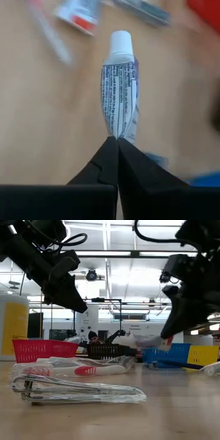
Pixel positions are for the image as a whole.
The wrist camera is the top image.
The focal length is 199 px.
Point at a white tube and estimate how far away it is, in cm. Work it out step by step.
Position in the image: (120, 91)
Opposite edges: (101, 87), (139, 87)
Apparent span = 139 - 101 = 38 px
Real span: about 2.3 cm
Distance from the camera = focal length * real span / apparent span = 199 * 2.3 / 38 = 12.0 cm
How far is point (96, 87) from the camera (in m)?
0.18
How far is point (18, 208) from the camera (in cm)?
3.4
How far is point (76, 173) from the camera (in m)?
0.15
